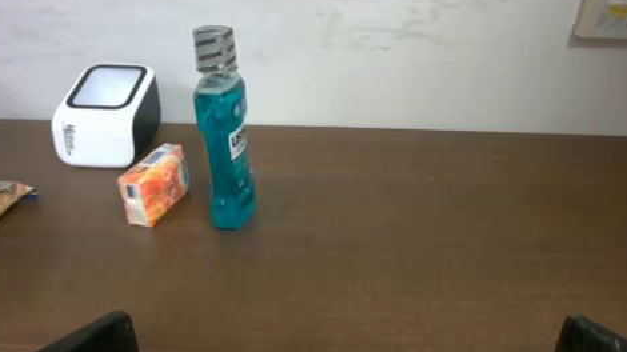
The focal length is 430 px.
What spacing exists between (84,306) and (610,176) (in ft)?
1.89

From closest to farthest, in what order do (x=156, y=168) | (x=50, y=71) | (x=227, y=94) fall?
(x=227, y=94), (x=156, y=168), (x=50, y=71)

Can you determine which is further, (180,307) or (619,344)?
(180,307)

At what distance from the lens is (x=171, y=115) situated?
25.10 inches

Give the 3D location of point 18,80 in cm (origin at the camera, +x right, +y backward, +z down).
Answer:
(-40.6, -62.3, -13.2)

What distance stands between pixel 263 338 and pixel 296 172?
0.785 ft

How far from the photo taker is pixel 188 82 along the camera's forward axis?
0.61 m

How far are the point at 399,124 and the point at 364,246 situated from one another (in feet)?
0.94

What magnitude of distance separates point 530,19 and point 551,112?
0.474ft

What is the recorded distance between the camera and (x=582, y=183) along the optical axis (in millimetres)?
493

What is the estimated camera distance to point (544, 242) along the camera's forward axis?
15.55 inches

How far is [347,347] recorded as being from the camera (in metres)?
0.29

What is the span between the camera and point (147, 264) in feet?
1.22

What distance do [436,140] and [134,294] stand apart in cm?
42.5

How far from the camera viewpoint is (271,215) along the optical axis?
17.15 inches

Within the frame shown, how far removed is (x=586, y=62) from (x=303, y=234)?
0.47 meters

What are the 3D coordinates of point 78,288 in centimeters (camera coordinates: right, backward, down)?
(-18.2, -34.7, 8.8)

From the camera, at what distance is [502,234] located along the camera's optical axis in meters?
0.41

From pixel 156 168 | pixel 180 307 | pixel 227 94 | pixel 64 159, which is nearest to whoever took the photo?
pixel 180 307

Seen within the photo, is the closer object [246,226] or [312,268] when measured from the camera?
[312,268]

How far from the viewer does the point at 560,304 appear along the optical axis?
12.85 inches

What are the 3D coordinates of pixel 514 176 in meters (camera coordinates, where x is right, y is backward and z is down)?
(0.244, -0.508, 0.001)

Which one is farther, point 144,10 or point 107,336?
point 144,10
